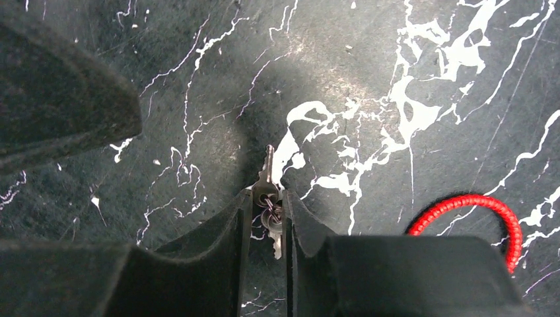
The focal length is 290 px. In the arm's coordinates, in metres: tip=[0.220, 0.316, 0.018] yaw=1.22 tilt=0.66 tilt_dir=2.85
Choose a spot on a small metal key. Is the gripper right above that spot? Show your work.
Small metal key: at (265, 189)
Where the gripper would land: (265, 194)
Gap right in the picture ≈ 0.000 m
Gap up in the picture ≈ 0.002 m
Picture right, in the arm's axes = (cos(yaw), sin(yaw)) = (cos(1.22), sin(1.22)) = (0.344, 0.939)
Picture up, in the arm's axes = (-sin(yaw), cos(yaw)) = (-0.939, 0.344)
Move = gap right × picture right + gap up × picture up = 0.000 × (0.344, 0.939) + 0.002 × (-0.939, 0.344) = (-0.002, 0.001) m
New position = tip + move = (0.220, 0.316) + (-0.002, 0.001) = (0.218, 0.317) m
Distance to move = √((-0.002)² + 0.001²) = 0.002 m
Lined up (within 0.02 m)? 0.002 < 0.02, so yes
